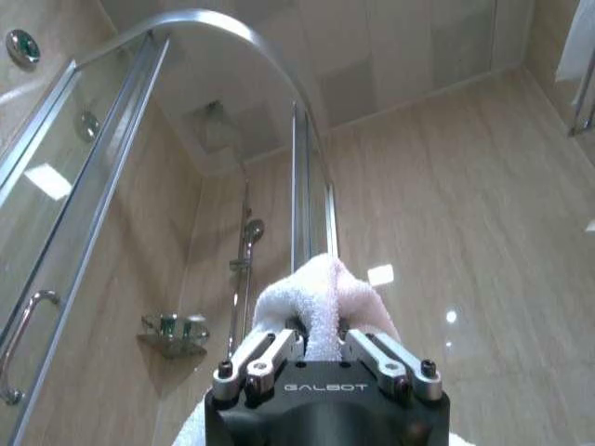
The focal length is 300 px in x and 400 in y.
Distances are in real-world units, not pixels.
Next, the distance between point [285, 216] and point [85, 64]. 99 cm.
For point [85, 64] and point [187, 87], whose distance to the camera is larger? Point [187, 87].
Could you figure out which of point [382, 119] and point [189, 52] is farther away? Point [382, 119].
What distance separates point [471, 233] from the camera? 127 cm.
Which sits further from the lens, point [285, 216] or point [72, 401]? Point [285, 216].
distance point [72, 401] and point [189, 52] 123 cm.
What is the Euclidean distance between point [471, 233] and point [382, 119]? 73 cm.
